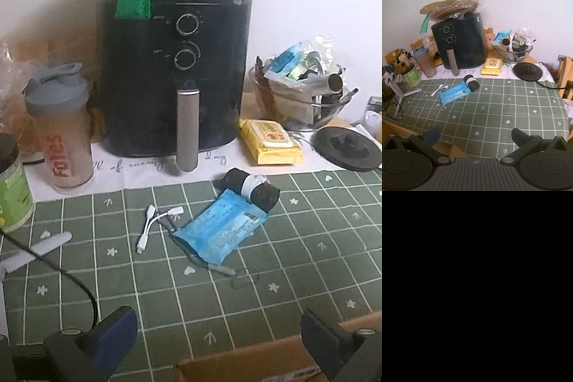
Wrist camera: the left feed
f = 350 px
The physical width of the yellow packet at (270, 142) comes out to 10 cm.
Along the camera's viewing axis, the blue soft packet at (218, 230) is 48 cm out.
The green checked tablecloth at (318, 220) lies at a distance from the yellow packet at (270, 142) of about 17 cm.
